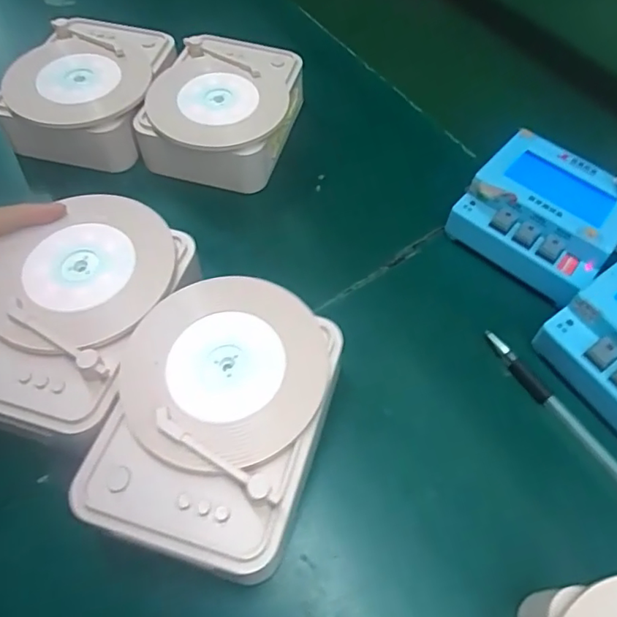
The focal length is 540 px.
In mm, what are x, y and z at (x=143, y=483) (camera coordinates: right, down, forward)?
(-74, 77, 262)

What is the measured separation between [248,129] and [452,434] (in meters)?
0.240

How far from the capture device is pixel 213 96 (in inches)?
15.12

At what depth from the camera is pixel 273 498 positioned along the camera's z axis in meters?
0.246

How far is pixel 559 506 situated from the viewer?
1.013 feet

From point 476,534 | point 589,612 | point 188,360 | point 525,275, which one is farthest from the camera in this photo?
point 525,275

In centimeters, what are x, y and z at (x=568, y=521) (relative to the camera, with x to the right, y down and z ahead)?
(14.5, 11.7, 30.6)

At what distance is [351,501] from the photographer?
1.100 feet

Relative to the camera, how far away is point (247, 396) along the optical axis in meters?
0.275

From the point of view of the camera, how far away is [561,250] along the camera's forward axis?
34.1 cm

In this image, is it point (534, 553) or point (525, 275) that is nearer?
point (534, 553)

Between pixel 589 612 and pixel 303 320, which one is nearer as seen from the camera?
pixel 589 612

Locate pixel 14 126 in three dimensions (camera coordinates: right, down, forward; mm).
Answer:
(-208, -131, 383)

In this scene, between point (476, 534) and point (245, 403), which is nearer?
point (245, 403)

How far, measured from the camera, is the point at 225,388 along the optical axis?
27.7cm

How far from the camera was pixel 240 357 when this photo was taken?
11.27 inches

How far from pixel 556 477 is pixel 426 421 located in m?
0.078

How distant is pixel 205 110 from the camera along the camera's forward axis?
377mm

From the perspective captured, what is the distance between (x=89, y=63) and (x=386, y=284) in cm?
27.6

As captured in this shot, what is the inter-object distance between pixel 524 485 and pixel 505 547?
0.035 m

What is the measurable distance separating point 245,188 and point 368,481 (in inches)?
8.55

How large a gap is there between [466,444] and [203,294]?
178mm

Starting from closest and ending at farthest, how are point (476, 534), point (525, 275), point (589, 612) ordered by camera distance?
point (589, 612)
point (476, 534)
point (525, 275)
